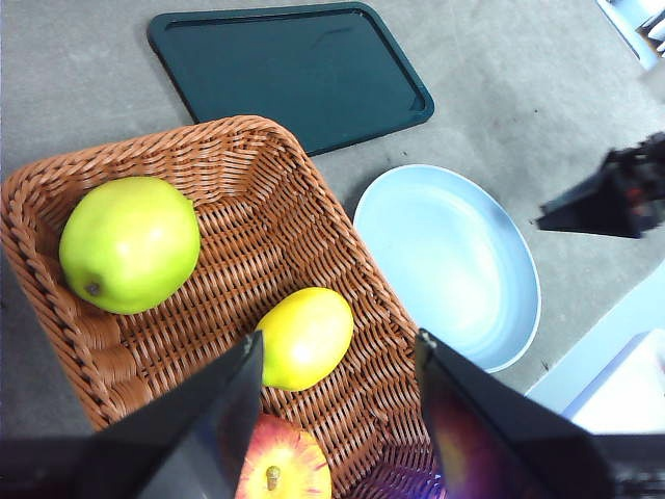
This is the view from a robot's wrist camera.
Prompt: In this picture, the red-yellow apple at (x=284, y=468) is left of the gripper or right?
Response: Pretty sure it's left.

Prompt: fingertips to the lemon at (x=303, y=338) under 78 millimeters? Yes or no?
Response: No.

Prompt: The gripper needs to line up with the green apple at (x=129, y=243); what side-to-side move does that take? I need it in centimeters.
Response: Should be 11.1 centimeters left.

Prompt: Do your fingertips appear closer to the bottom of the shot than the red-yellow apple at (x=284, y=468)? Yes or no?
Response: No.

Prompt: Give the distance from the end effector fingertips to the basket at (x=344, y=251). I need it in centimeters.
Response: roughly 20.8 centimeters

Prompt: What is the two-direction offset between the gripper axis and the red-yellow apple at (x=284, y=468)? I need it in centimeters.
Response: The gripper should go 2.8 centimeters left and 11.5 centimeters down.

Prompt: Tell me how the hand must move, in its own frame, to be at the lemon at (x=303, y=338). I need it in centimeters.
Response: The hand-frame displacement from the fingertips to the lemon at (x=303, y=338) is 2.2 centimeters left, 7.7 centimeters down and 13.2 centimeters forward.

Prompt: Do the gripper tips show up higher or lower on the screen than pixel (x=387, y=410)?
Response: In the shot, the gripper tips appear higher than pixel (x=387, y=410).

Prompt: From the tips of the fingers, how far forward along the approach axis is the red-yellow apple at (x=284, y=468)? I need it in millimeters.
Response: 70 millimeters more.

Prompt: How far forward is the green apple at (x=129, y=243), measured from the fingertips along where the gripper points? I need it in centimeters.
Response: Roughly 12.1 centimeters.

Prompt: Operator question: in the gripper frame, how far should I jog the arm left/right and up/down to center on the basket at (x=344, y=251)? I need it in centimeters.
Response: The alignment correction needed for the basket at (x=344, y=251) in the gripper's frame is 0.3 centimeters right and 4.7 centimeters down.

